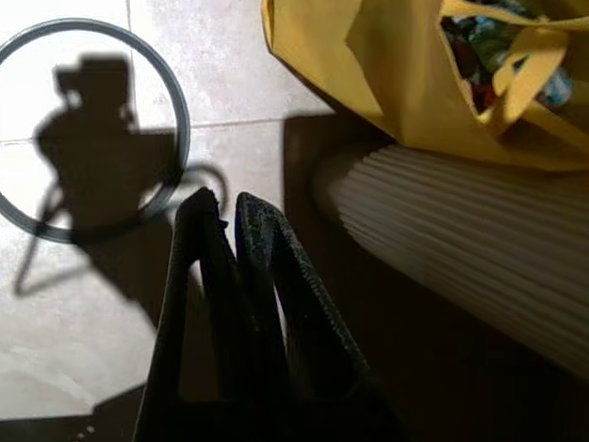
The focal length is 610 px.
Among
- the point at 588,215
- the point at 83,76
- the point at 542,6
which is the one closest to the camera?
the point at 588,215

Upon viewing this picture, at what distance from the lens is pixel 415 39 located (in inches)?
20.85

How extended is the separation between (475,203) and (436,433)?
0.561 m

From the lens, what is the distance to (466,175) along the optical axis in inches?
21.87

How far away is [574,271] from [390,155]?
0.917ft

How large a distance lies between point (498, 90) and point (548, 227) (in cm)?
12.1

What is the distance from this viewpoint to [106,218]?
70.2 cm

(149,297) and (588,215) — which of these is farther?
(149,297)

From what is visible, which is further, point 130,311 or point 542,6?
point 130,311

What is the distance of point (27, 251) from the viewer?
0.676m

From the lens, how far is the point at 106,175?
69.1 centimetres

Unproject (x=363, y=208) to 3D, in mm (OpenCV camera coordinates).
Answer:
(68, -13, 657)

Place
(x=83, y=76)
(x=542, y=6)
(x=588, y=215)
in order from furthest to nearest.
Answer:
(x=83, y=76) → (x=542, y=6) → (x=588, y=215)

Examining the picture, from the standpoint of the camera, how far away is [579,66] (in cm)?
62.7

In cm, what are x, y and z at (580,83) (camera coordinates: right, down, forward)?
(27.0, -13.3, 63.9)

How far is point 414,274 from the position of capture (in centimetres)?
61.1

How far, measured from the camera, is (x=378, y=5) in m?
0.577

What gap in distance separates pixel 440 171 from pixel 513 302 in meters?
0.158

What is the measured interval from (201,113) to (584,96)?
39.3 centimetres

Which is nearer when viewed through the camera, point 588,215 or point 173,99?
point 588,215

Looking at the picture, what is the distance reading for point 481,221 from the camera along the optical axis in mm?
507

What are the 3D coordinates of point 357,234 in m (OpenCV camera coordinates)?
(0.065, 0.014, 0.688)

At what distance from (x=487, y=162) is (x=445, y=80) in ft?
0.387
